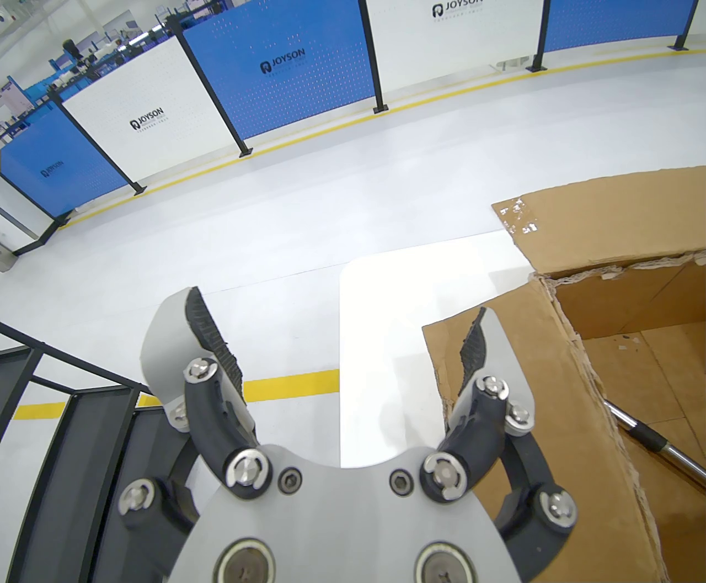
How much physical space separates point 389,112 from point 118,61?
2389 millimetres

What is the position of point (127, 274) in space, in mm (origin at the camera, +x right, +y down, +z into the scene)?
(-1675, -183, 1995)

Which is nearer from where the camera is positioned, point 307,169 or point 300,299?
point 300,299

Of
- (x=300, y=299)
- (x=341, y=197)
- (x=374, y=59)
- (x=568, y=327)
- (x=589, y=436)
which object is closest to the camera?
(x=589, y=436)

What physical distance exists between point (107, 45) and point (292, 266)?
8.947ft

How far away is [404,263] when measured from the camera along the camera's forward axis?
1.594ft

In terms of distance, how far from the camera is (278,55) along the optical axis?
2.07m

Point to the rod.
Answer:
[651,436]

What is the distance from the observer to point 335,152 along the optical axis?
7.285 feet

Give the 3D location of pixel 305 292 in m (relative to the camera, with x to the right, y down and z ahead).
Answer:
(-0.198, -0.028, 1.429)

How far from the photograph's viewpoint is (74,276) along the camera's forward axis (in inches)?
87.79

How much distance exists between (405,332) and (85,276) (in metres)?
2.93

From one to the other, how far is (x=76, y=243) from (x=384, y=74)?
11.409 feet

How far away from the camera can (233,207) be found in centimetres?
212.5

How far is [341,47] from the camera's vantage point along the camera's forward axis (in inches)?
81.00

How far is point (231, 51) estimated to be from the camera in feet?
6.63

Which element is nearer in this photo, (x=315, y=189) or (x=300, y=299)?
(x=300, y=299)

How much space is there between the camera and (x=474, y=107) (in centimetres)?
209.8
